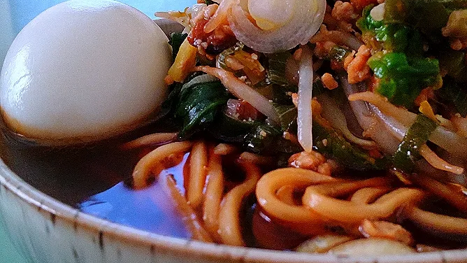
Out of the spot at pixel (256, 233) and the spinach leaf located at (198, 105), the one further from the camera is the spinach leaf located at (198, 105).
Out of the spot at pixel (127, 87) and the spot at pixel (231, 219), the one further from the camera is the spot at pixel (127, 87).
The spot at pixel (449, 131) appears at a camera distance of 240 millimeters.
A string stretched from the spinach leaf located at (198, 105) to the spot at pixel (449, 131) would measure 75 millimeters.
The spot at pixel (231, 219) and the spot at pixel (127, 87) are 59 millimeters apart.
